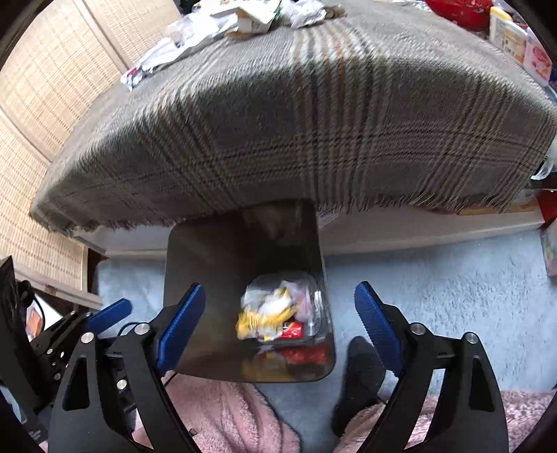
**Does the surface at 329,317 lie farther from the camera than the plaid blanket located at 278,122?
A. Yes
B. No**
A

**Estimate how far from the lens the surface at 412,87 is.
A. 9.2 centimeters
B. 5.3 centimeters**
A

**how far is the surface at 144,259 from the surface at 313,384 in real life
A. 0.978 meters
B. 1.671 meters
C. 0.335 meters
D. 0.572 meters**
D

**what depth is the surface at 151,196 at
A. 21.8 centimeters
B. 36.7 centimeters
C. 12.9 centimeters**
A

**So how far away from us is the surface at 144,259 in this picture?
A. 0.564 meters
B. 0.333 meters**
A

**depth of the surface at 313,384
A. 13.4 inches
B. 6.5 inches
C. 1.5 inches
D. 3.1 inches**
A

